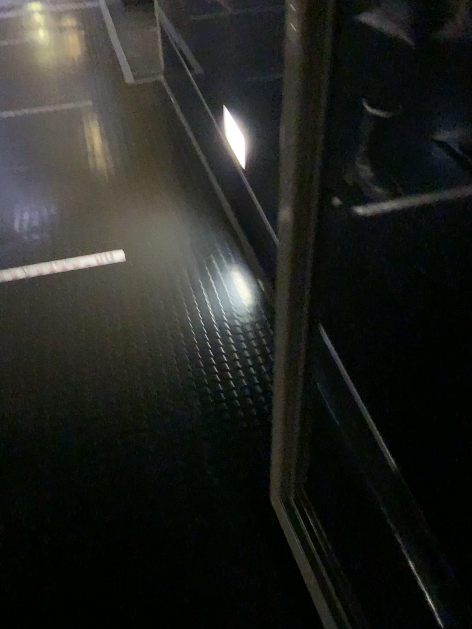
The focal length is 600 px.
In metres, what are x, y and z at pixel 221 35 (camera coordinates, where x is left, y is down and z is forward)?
(0.05, -1.00, 2.13)

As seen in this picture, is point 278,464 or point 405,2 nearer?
point 405,2

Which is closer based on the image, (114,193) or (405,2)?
(405,2)

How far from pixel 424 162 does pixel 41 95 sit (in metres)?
3.25

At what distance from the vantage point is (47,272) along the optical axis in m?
2.03

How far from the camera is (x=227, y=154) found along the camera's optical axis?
2127 millimetres

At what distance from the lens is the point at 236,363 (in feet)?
5.46

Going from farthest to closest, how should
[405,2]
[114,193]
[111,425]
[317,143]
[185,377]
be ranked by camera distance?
1. [114,193]
2. [185,377]
3. [111,425]
4. [317,143]
5. [405,2]

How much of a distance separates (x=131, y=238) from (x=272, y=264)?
2.11ft

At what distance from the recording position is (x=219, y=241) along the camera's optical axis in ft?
7.09

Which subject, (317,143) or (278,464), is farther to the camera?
(278,464)

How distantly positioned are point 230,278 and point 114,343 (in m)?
0.46

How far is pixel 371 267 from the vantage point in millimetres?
669

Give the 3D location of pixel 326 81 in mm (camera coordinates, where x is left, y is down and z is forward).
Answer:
(-95, -245, 627)

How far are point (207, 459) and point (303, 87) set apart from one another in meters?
0.99

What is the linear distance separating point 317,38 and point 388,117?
125 millimetres

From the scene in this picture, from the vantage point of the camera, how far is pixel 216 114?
2.30 metres

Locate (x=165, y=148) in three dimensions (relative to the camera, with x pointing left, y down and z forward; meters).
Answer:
(0.33, -0.78, 2.79)

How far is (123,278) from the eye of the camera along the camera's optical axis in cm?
200

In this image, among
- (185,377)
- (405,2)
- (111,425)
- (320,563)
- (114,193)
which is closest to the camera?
(405,2)

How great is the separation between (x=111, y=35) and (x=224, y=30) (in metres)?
2.31

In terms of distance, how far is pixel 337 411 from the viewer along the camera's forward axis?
32.7 inches

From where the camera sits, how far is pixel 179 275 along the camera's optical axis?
2.00 meters
